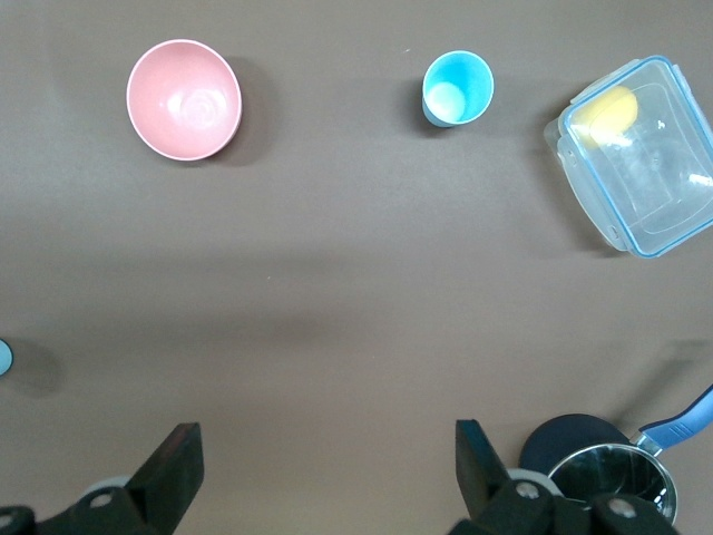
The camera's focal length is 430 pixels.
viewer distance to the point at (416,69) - 529 millimetres.
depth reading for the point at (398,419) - 605 millimetres.
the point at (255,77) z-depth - 533 millimetres.
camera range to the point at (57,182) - 559 millimetres.
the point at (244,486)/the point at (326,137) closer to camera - The point at (326,137).
